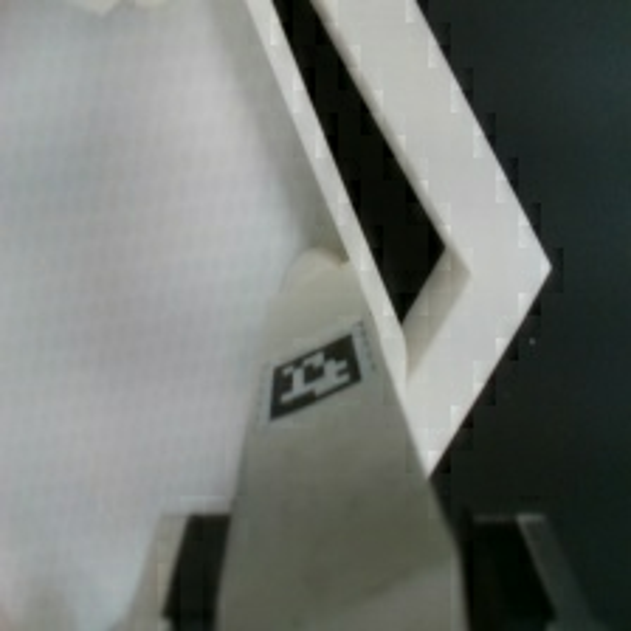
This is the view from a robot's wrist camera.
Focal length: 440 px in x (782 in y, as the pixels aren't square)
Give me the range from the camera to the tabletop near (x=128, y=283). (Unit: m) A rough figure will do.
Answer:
0.17 meters
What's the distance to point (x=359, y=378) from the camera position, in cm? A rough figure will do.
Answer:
8 centimeters
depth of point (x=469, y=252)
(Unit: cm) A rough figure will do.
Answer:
15 centimeters
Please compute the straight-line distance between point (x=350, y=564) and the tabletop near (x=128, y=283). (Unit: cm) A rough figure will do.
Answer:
14 centimeters
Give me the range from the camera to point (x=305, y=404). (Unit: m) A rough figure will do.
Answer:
0.08 meters
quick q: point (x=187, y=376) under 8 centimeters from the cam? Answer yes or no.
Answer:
no
